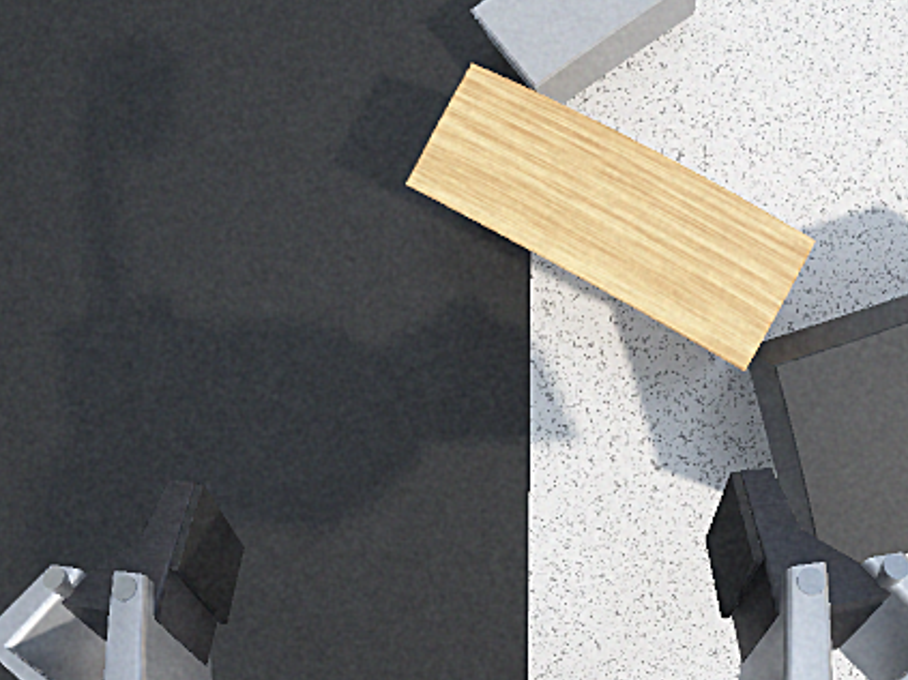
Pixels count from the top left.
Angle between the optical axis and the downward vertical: 18 degrees
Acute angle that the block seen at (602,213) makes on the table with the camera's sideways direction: 28 degrees
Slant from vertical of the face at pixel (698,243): 90 degrees
